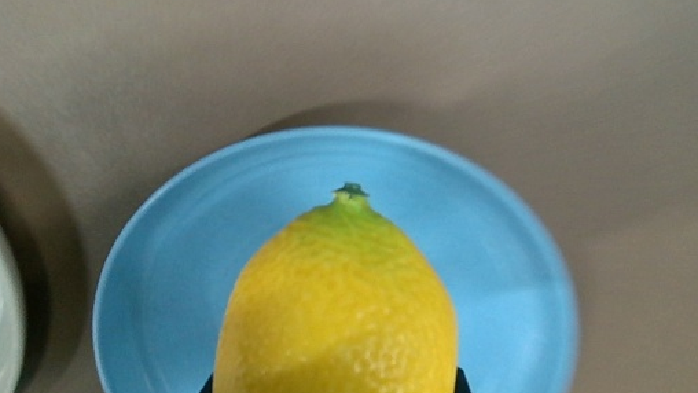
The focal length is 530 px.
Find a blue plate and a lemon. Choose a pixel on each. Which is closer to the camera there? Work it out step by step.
Blue plate: pixel (175, 261), depth ≈ 22.4 cm
Lemon: pixel (334, 371), depth ≈ 11.0 cm
Depths: 11.0 < 22.4
Closer to the camera: lemon
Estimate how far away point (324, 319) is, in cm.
11.3
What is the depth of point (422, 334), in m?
0.120
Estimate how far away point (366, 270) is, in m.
0.121
